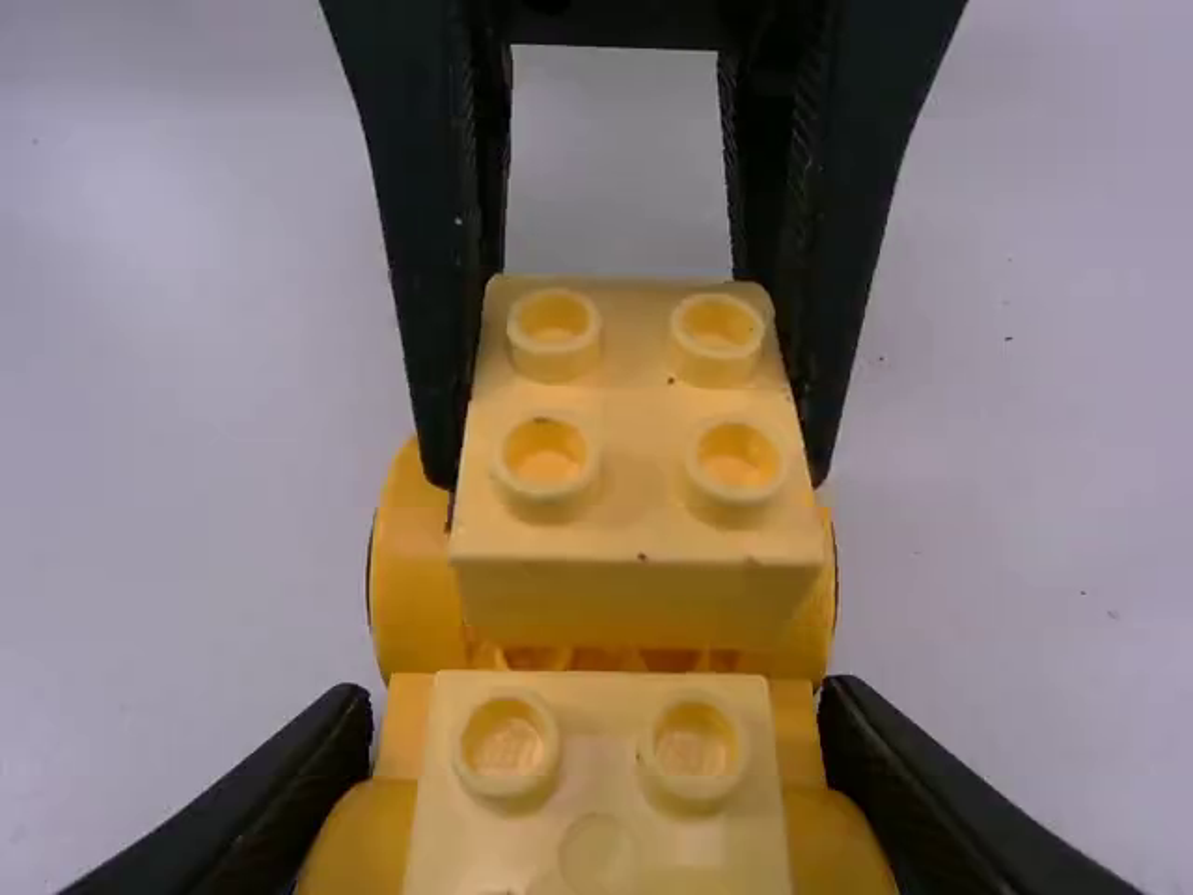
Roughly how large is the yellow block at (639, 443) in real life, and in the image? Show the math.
Real span ≈ 3.9 cm
Opposite edges: (635, 645), (643, 283)
Apparent span = √((643 − 635)² + (645 − 283)²) = 362 px
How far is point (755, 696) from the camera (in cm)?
6.7
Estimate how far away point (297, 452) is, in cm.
13.5
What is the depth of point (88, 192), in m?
0.183
